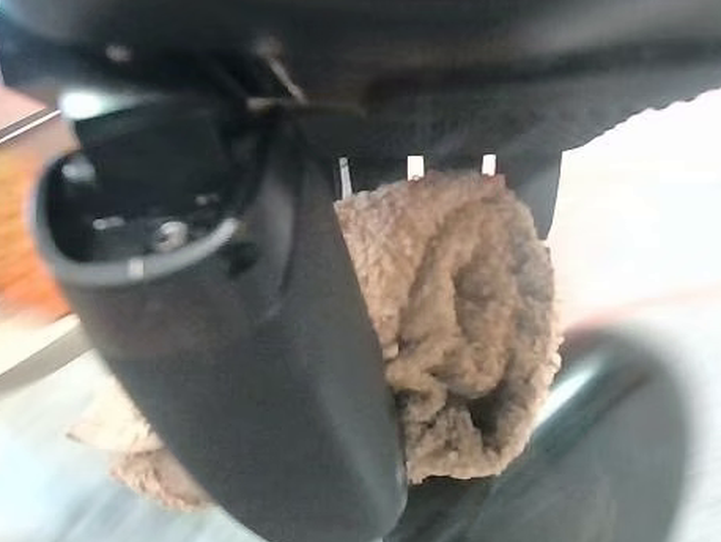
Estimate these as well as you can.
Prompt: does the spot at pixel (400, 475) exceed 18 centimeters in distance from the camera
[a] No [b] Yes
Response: [a] No

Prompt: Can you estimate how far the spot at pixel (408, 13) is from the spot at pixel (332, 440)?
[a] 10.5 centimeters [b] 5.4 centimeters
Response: [b] 5.4 centimeters

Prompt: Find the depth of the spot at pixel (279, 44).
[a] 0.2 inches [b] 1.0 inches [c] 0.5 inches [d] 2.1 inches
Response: [d] 2.1 inches

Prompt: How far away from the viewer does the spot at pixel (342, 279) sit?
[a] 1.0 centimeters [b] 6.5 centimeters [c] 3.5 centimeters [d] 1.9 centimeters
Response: [b] 6.5 centimeters

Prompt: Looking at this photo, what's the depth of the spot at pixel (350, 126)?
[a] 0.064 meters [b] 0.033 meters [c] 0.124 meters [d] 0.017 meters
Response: [a] 0.064 meters

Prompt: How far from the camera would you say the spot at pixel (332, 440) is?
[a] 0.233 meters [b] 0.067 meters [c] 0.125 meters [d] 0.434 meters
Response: [b] 0.067 meters

